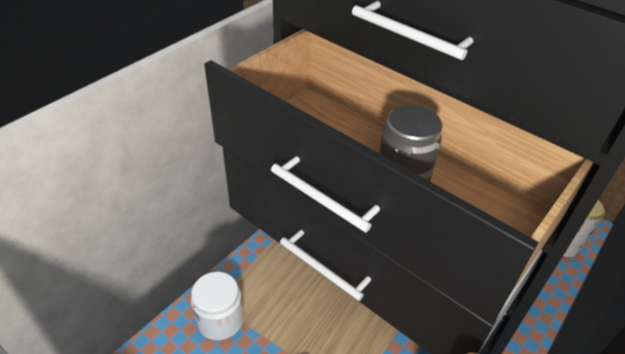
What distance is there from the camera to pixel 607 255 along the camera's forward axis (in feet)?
6.43

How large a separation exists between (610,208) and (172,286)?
3.915 feet

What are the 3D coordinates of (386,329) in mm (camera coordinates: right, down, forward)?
(130, 266, 883)

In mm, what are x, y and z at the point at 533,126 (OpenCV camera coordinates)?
(236, -53, 539)

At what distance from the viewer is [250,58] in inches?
27.65

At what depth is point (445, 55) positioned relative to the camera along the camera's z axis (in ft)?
1.85

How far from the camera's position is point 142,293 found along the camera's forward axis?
1.36m

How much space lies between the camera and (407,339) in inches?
34.25

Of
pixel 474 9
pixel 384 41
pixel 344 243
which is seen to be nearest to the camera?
pixel 474 9

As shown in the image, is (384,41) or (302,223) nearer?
(384,41)

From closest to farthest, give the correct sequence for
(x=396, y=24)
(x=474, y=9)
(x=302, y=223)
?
(x=474, y=9)
(x=396, y=24)
(x=302, y=223)

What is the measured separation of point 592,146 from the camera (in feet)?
1.66

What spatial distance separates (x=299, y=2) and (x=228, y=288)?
1.496ft

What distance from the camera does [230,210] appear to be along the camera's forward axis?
1.51 metres

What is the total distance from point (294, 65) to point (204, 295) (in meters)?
0.39

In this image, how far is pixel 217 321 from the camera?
81.1 centimetres

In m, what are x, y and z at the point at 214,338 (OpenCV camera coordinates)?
(-0.164, 0.271, 0.849)

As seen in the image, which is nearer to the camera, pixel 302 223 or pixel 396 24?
pixel 396 24

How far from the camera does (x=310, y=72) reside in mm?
817

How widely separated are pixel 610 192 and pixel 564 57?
3.041ft

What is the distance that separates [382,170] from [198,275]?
1.14m

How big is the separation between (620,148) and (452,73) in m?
0.18

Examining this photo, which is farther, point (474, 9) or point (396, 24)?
point (396, 24)
